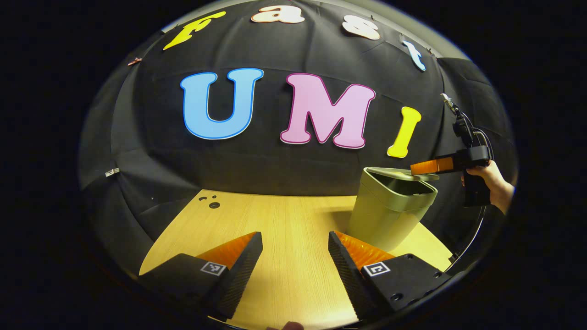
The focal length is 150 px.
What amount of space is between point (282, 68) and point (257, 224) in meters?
0.641

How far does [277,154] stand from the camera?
21.80 inches

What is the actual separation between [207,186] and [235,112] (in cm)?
43.2

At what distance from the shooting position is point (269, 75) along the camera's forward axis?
15.82 inches

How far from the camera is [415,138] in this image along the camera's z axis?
53.3 cm

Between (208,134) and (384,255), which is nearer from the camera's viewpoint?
(384,255)

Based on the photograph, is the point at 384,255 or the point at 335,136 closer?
the point at 384,255

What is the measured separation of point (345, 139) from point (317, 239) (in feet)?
1.386

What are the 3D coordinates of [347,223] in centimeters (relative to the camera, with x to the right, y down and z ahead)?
(21.7, 25.0, 53.3)

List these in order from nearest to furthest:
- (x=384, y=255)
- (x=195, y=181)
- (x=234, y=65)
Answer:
(x=384, y=255)
(x=234, y=65)
(x=195, y=181)

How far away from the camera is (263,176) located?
0.607 metres

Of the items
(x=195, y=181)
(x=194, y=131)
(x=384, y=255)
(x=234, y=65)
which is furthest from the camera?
(x=195, y=181)

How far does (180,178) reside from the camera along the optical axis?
22.70 inches

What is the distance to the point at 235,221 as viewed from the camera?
0.499m

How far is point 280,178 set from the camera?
616mm

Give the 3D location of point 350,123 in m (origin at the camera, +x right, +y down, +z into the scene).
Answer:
(0.204, -0.192, 0.484)

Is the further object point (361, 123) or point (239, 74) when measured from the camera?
point (361, 123)

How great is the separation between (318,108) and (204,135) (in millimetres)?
442

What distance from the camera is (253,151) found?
1.772 ft

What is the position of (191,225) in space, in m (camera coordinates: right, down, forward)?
(-0.389, 0.243, 0.419)

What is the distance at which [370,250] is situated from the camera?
0.302 feet

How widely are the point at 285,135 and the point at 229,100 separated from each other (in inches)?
10.07

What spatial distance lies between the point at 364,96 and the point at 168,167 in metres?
0.917
